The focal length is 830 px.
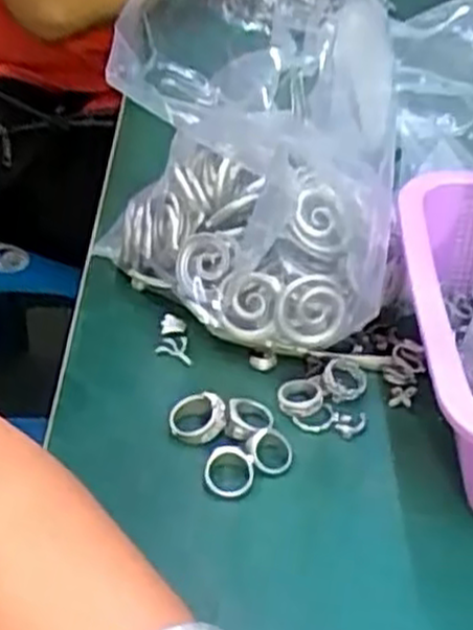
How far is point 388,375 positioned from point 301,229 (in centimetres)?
9.3

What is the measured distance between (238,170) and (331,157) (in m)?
0.054

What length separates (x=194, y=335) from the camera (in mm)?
464

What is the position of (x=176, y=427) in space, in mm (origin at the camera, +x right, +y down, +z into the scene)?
(-30, 56, 407)

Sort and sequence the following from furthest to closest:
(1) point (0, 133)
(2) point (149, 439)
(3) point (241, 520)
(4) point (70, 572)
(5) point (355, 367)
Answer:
1. (1) point (0, 133)
2. (5) point (355, 367)
3. (2) point (149, 439)
4. (3) point (241, 520)
5. (4) point (70, 572)

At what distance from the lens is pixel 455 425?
0.312 m

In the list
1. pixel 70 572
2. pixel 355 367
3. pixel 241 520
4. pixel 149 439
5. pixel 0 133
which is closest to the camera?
pixel 70 572

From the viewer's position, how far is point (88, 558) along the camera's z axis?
0.276 m

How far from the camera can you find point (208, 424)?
1.324 feet

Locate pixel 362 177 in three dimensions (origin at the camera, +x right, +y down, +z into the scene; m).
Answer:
(0.066, -0.070, 0.440)

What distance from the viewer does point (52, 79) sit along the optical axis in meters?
0.836

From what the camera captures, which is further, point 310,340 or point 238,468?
point 310,340

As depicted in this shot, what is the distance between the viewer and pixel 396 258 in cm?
45.2

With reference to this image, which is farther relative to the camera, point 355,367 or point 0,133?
point 0,133

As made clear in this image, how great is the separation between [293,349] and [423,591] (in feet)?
0.507

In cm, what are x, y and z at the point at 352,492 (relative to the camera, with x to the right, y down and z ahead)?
(5.5, 8.5, 38.9)

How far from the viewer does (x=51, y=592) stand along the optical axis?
26.3 cm

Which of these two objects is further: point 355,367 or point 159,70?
point 355,367

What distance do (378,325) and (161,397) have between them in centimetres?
13.6

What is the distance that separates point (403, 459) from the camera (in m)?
0.408

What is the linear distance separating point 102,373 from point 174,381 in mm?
39

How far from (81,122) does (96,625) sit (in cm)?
68.5

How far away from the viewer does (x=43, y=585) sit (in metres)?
0.265
